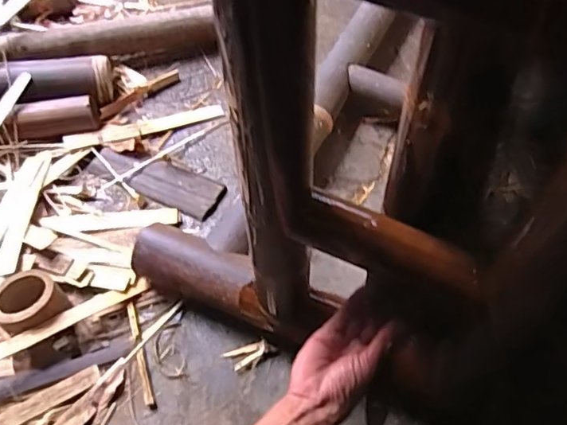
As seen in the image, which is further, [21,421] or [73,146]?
[73,146]

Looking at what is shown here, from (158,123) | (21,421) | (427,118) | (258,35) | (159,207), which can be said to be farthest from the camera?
(158,123)

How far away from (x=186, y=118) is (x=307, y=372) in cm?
61.3

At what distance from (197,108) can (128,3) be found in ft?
1.23

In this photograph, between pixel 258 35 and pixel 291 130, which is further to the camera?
pixel 291 130

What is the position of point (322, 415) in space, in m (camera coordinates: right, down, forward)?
(0.036, 0.184, 0.476)

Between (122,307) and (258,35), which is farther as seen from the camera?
(122,307)

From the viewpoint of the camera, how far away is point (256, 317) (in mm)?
674

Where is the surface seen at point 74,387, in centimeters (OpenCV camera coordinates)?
(-26.1, 22.0, 67.2)

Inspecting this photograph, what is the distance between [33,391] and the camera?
2.200ft

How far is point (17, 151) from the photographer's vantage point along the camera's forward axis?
91.0 centimetres

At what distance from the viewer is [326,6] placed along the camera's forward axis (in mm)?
1197

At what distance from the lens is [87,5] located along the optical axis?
1180 millimetres

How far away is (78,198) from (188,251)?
266 millimetres

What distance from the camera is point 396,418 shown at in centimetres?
63.8

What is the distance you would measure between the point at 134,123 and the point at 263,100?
624mm

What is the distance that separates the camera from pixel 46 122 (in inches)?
36.32

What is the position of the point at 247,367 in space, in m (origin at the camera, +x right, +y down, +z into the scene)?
(-0.047, 0.203, 0.693)

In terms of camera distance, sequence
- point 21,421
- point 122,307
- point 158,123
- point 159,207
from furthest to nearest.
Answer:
point 158,123 → point 159,207 → point 122,307 → point 21,421

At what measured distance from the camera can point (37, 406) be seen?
658mm

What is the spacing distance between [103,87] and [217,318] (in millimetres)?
467

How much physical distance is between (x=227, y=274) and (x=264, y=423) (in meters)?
0.25

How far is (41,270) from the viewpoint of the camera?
2.406ft
